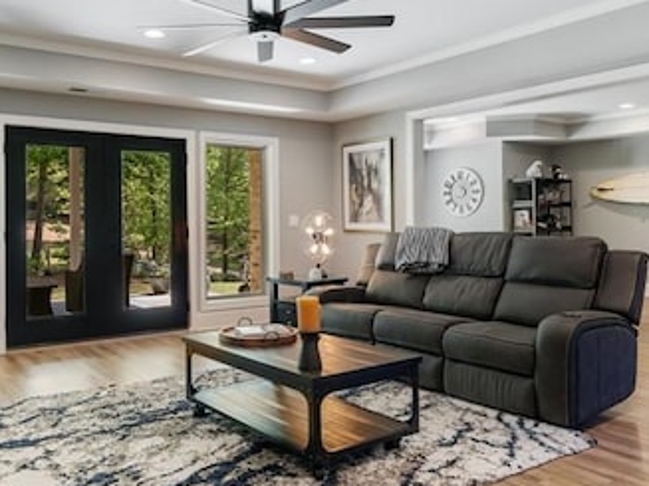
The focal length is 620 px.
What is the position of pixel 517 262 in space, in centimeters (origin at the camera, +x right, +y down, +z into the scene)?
(131, 13, 453)

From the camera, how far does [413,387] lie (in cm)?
322

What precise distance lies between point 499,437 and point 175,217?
13.3 feet

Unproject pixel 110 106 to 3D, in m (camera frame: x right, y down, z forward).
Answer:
(-2.09, -1.33, 5.79)

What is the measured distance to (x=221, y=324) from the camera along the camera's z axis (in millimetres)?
6699

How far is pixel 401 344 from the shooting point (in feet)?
14.3

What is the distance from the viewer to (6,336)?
5215mm

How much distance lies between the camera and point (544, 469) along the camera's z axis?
302 cm

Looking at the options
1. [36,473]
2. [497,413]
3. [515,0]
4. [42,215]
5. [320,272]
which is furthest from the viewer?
[320,272]

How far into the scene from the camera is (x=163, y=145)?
20.3 ft

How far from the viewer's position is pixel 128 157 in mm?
5964

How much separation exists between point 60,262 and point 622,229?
8.37 m

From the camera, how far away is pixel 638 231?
32.6 ft

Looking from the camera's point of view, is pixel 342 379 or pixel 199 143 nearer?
pixel 342 379

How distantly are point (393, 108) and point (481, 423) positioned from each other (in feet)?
13.1

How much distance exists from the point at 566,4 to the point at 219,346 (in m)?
3.43

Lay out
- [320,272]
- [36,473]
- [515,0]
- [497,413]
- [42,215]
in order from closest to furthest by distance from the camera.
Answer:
1. [36,473]
2. [497,413]
3. [515,0]
4. [42,215]
5. [320,272]

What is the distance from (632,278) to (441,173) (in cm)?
711

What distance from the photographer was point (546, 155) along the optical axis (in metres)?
10.7

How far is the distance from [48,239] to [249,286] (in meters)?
2.38

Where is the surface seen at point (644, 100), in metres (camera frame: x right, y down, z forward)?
(3.82, -1.75, 8.06)

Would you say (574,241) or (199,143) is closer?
(574,241)

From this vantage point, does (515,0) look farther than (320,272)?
No
